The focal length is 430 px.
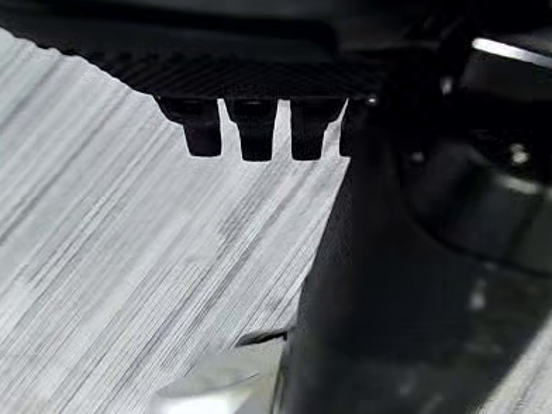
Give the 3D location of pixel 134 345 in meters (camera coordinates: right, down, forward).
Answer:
(-0.196, 0.193, 0.598)

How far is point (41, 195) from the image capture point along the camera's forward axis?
671 mm

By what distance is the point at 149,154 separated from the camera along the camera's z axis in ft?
2.228

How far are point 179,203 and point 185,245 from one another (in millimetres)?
67

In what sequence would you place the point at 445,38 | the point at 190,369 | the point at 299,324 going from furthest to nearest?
the point at 190,369, the point at 299,324, the point at 445,38

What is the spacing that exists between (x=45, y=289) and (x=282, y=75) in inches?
26.19

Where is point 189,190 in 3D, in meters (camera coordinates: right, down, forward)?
(-0.131, -0.025, 0.657)

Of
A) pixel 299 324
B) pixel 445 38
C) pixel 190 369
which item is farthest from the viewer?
pixel 190 369

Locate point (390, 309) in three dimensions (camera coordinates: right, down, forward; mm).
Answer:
(14, 12, 51)

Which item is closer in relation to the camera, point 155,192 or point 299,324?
point 299,324

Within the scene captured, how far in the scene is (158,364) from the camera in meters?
0.589

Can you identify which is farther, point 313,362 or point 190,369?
point 190,369

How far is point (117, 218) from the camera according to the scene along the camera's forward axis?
65.2cm

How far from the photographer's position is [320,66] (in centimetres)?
6.3

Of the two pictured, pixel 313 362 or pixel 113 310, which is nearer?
pixel 313 362

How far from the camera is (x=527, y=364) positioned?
0.557 m

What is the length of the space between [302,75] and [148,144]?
653 millimetres

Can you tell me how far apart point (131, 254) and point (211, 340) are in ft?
0.571

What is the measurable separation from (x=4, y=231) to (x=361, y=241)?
29.00 inches

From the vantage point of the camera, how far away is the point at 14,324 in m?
0.615

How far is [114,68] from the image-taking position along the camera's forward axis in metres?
0.079

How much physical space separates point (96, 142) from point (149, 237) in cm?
18.4

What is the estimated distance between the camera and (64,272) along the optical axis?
634mm
